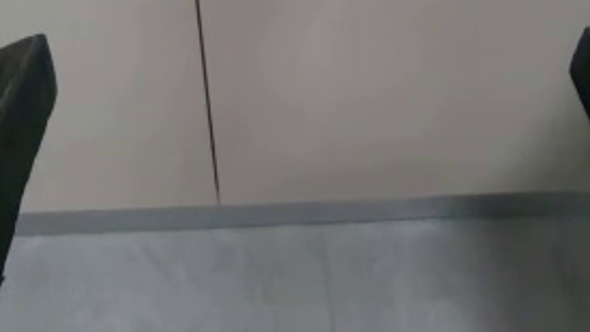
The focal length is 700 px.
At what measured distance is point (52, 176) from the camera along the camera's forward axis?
0.703 m

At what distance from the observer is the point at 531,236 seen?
2.835 feet

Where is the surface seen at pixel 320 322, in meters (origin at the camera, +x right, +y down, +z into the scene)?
(0.026, 0.169, 0.786)

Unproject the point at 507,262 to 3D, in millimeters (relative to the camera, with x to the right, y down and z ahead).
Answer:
(247, 111, 842)

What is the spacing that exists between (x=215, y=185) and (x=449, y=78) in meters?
0.262

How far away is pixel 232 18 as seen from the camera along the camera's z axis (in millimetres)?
574

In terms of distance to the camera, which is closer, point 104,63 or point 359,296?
point 104,63

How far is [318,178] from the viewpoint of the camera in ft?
2.422

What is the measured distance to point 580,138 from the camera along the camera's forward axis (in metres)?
0.722

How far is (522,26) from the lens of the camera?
0.608 metres

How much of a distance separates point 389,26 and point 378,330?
0.352 metres

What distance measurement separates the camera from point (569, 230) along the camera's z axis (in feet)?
2.866

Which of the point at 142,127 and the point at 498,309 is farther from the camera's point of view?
the point at 498,309

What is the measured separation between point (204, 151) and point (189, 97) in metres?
0.072

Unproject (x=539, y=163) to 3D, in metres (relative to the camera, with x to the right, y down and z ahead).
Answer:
(0.256, -0.004, 0.748)

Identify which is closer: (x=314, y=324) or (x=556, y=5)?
(x=556, y=5)

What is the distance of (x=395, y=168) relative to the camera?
73.3 cm

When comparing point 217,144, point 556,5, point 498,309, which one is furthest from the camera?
point 498,309

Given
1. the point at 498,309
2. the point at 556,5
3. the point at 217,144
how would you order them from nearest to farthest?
the point at 556,5 < the point at 217,144 < the point at 498,309

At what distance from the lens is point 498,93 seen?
26.20 inches

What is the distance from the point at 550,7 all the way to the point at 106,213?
0.543m

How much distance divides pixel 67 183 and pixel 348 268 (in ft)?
1.095

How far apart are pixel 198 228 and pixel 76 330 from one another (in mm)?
183
